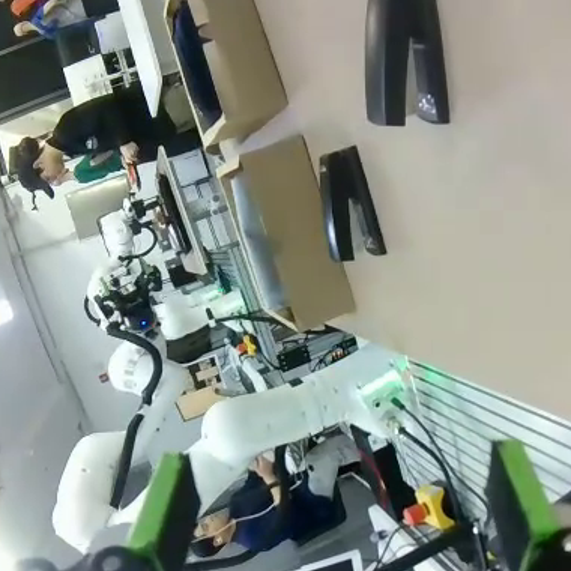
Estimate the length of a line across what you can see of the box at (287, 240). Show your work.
Actual size ≈ 23.4 cm
Edge pixels: (258, 150), (315, 324)
Size in pixels = √((315 - 258)² + (324 - 150)²) = 183 px
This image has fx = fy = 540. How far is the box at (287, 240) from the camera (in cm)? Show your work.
Depth = focal length · actual size / size in pixels = 540 · 23.4 / 183 = 69.0 cm
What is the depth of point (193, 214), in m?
2.45
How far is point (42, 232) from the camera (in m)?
5.10
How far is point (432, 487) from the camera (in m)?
1.00
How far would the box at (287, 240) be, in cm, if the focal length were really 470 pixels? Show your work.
Depth = focal length · actual size / size in pixels = 470 · 23.4 / 183 = 60.1 cm
